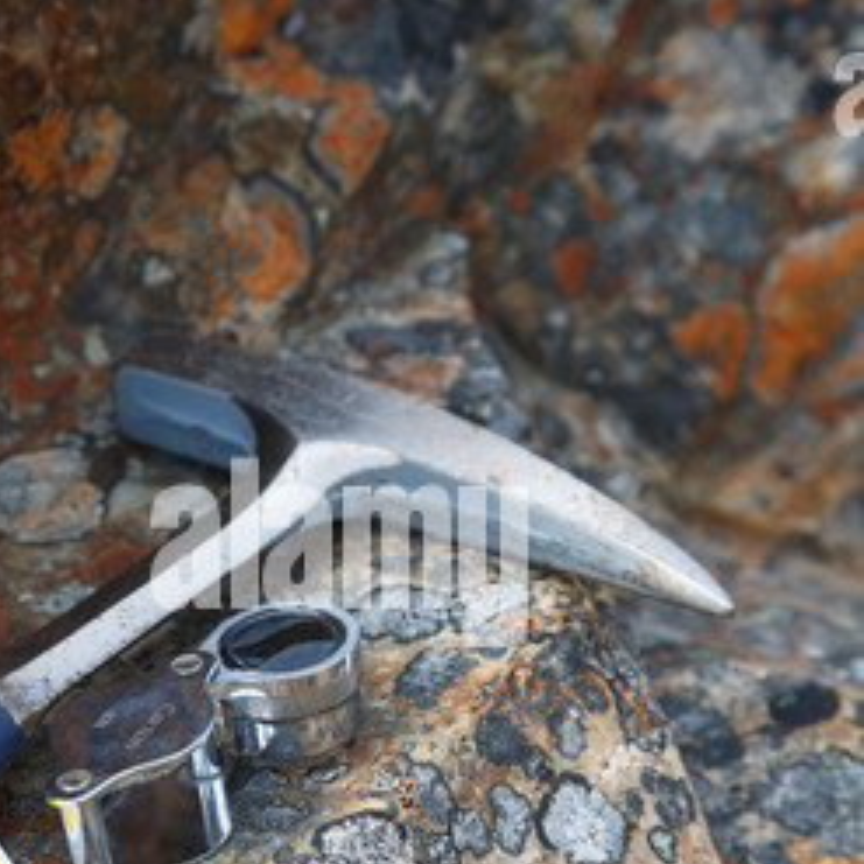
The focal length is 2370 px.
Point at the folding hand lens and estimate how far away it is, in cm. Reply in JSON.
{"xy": [197, 743], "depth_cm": 35.5}
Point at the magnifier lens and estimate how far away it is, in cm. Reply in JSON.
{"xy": [281, 641], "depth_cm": 37.4}
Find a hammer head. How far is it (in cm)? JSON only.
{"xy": [397, 452], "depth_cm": 41.1}
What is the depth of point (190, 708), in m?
0.361
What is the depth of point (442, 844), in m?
0.361
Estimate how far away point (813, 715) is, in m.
0.432
